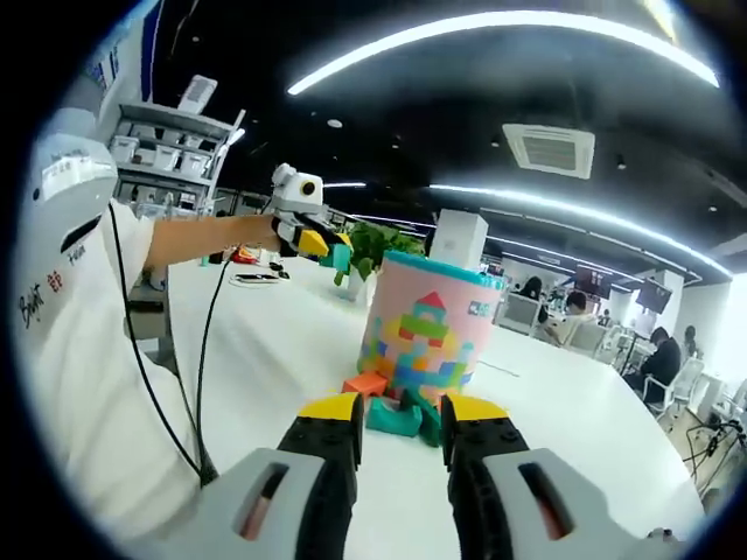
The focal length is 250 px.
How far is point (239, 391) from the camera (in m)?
0.232
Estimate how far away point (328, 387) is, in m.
0.311
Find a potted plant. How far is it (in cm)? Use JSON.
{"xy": [371, 239], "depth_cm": 77.2}
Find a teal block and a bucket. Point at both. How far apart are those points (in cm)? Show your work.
Teal block: at (400, 422), depth ≈ 24.9 cm
Bucket: at (428, 326), depth ≈ 31.1 cm
Gap across the image ≈ 11.2 cm
Depth gap = 31.1 − 24.9 = 6.2 cm
Distance = √(gap across the image² + depth gap²) = √(11.2² + 6.2²) = 12.8 cm
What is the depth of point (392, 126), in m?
2.857
